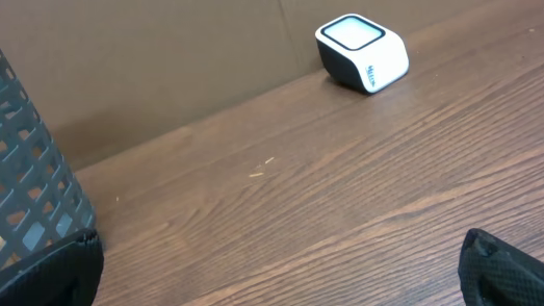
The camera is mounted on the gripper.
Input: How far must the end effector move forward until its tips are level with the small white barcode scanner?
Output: I'd say 0.416 m.
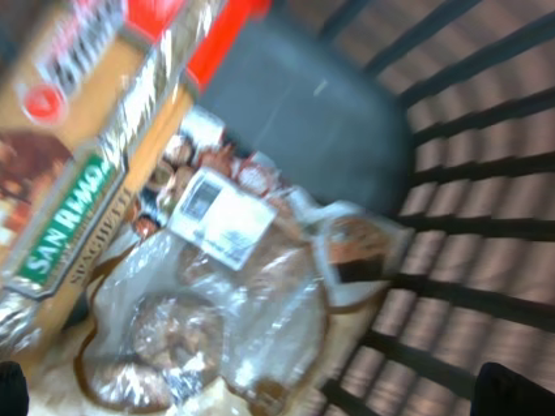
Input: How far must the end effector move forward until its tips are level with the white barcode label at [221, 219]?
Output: I'd say 0.145 m.
